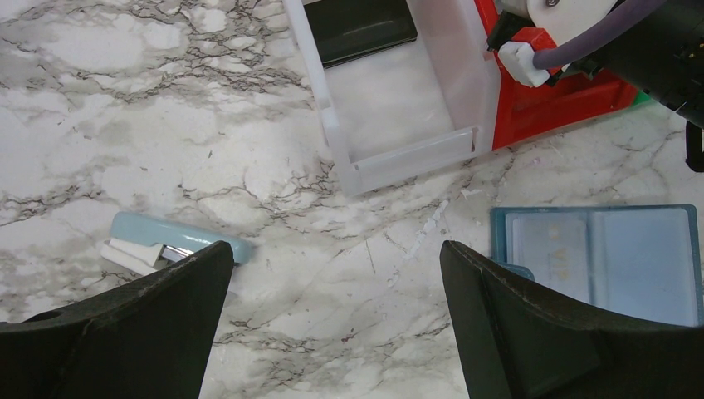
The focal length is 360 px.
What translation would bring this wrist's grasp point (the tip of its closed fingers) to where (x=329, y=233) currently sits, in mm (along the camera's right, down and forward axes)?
(-14, 5, 149)

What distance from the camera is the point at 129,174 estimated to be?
0.295 meters

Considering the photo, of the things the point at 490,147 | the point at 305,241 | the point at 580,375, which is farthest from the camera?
the point at 305,241

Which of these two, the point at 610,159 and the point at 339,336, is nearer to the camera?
the point at 339,336

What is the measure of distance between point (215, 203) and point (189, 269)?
0.199m

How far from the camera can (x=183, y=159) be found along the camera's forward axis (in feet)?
0.977

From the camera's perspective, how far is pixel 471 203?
305mm

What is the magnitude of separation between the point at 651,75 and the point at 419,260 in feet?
0.623

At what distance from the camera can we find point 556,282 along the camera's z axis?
0.292m

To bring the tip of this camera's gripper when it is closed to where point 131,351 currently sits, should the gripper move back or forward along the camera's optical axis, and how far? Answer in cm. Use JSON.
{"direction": "back", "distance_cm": 7.0}

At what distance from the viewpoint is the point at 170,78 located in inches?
11.92

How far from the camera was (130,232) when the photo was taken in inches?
10.39

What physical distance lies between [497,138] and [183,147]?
252 mm

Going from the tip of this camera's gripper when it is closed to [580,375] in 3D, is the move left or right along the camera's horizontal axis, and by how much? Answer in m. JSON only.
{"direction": "right", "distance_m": 0.046}

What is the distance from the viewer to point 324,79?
0.230 meters

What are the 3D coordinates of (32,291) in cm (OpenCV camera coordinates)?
(-25.8, 7.0, 28.5)

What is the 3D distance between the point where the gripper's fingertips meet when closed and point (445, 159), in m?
0.155

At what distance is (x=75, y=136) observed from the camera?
29.6 cm

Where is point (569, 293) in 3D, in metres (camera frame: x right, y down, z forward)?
(0.175, 0.073, 0.292)

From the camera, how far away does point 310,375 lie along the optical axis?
28.9 centimetres

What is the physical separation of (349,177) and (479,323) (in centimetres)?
17.2

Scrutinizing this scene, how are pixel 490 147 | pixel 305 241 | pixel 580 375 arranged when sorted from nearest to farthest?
1. pixel 580 375
2. pixel 490 147
3. pixel 305 241

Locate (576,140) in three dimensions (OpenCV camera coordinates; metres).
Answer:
(0.194, -0.055, 0.313)

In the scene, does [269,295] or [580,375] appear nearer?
[580,375]

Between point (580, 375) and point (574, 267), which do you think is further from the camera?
point (574, 267)

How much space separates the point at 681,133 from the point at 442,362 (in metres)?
0.293

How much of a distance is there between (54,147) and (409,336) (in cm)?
33.2
